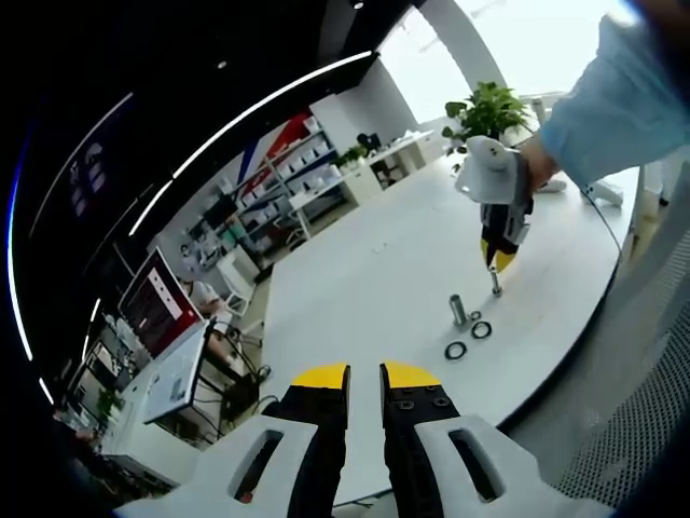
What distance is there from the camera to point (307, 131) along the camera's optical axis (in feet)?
15.552

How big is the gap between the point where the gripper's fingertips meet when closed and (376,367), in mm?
284

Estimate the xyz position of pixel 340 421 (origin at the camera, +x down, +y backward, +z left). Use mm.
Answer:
(55, -65, 7)

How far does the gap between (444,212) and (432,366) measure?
1.714 ft

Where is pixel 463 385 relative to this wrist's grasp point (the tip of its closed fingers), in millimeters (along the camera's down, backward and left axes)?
(123, -141, -149)

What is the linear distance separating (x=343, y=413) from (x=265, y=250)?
5196 millimetres

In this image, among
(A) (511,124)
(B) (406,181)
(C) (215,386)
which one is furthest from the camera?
(C) (215,386)

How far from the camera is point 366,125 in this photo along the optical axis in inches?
187.19

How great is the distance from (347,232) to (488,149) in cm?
83.9

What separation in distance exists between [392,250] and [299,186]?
498.0 cm

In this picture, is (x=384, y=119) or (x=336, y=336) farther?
(x=384, y=119)

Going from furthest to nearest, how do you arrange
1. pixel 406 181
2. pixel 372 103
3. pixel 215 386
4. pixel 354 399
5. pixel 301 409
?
pixel 372 103
pixel 215 386
pixel 406 181
pixel 354 399
pixel 301 409

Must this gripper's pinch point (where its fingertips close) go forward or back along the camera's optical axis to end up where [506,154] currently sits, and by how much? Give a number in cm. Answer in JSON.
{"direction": "forward", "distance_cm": 5.6}

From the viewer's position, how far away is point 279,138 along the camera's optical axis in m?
4.681

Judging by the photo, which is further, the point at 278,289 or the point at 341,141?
the point at 341,141

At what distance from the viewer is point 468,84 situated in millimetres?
2139

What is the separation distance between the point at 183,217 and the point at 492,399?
640.9cm

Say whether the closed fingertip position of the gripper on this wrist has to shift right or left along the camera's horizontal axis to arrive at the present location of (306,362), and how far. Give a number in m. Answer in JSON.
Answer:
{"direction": "left", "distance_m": 0.117}

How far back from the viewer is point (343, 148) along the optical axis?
16.028ft

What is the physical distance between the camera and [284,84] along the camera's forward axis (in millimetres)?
3202

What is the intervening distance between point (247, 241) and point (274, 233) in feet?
2.614

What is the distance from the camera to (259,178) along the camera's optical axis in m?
4.872

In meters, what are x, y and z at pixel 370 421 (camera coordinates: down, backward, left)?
(0.244, -0.290, -0.017)

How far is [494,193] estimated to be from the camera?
209mm

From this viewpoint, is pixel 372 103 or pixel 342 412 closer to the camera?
pixel 342 412

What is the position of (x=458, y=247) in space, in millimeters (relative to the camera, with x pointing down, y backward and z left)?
(-37, -512, -239)

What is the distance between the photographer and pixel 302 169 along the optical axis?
195.43 inches
